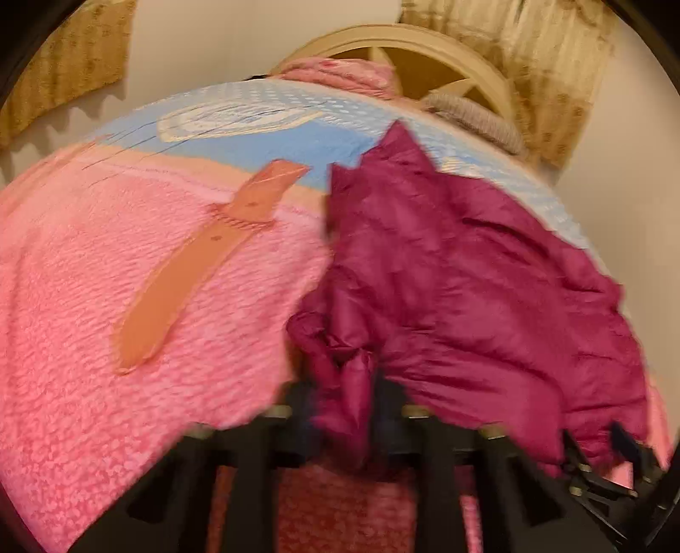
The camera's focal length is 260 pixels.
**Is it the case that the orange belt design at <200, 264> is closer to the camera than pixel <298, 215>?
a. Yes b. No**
a

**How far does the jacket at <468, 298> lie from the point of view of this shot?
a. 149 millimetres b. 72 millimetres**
a

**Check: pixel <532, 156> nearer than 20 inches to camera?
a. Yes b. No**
b

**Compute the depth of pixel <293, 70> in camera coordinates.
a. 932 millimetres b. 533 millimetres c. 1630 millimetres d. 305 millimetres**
a

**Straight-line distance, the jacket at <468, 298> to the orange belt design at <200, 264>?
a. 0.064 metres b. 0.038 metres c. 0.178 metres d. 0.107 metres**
c

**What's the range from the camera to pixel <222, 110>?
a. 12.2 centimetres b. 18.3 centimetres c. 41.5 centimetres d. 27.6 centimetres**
c

